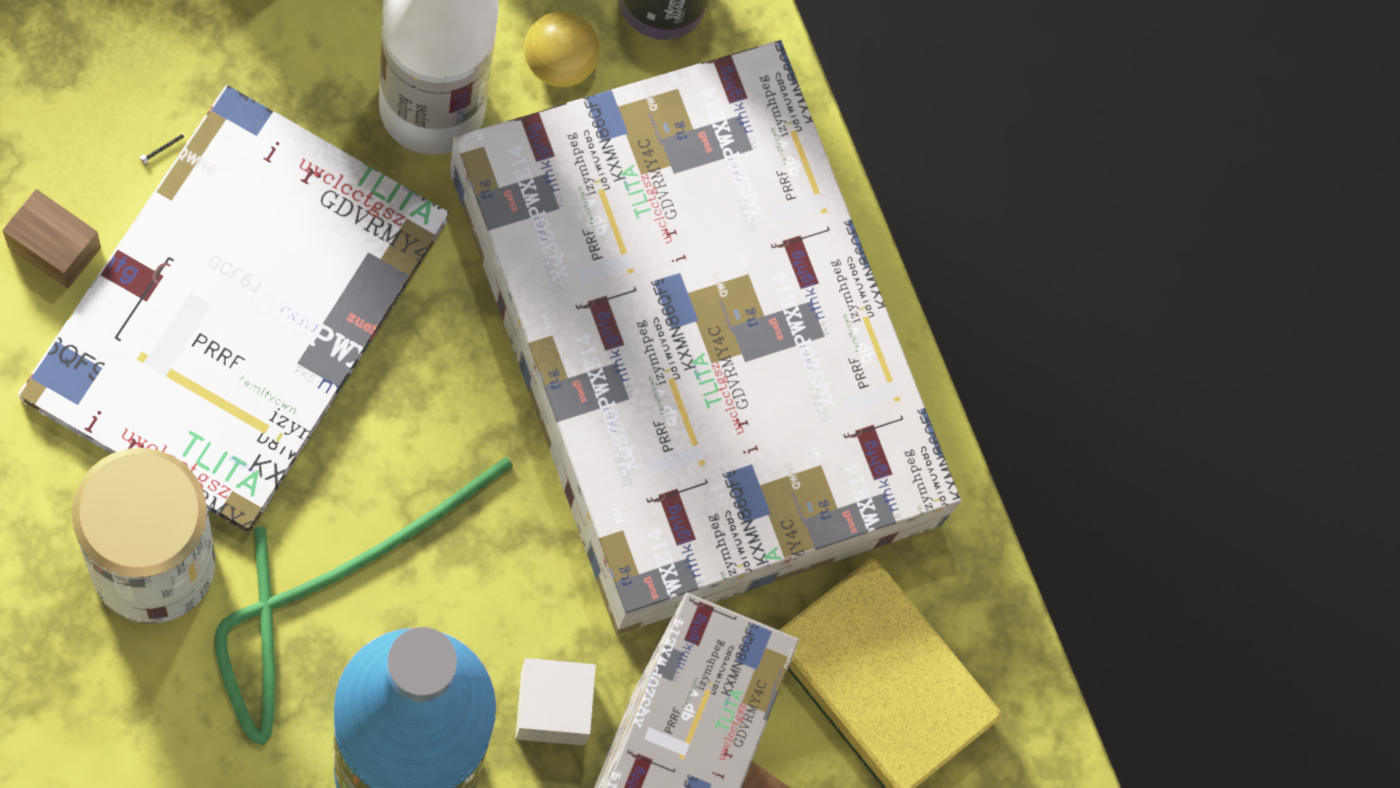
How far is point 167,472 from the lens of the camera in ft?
4.908

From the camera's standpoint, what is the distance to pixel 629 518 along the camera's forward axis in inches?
62.34

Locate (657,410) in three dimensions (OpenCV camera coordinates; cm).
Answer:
(-2.3, 0.9, 160.2)

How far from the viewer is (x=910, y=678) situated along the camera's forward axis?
1.611 m

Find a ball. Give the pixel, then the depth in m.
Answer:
[562, 49], 1.671 m

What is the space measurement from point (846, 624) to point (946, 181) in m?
0.937

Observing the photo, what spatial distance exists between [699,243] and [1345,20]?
44.21 inches

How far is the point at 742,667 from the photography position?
1.361 meters

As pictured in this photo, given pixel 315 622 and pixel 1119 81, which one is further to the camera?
pixel 1119 81

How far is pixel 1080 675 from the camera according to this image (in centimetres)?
239.1

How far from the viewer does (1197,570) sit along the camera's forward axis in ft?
7.960

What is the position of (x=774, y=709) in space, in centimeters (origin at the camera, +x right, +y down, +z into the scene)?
(4.0, 17.0, 162.3)

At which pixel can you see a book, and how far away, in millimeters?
(236, 304), 1637 millimeters

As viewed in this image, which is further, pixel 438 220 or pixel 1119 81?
pixel 1119 81

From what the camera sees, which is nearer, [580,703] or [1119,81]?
[580,703]

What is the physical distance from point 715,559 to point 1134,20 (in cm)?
111.3

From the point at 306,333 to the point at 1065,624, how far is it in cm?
94.2

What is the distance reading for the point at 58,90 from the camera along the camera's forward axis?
65.85 inches

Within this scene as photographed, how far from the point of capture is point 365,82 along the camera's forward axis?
5.561ft
